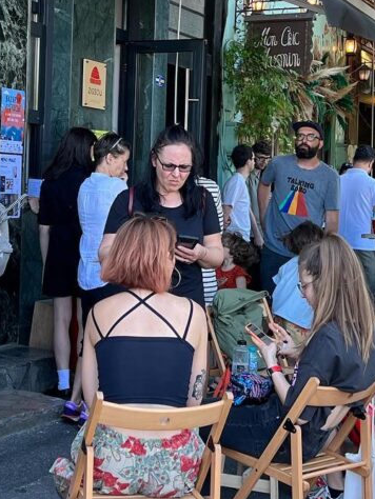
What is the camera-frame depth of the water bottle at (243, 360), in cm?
597.5
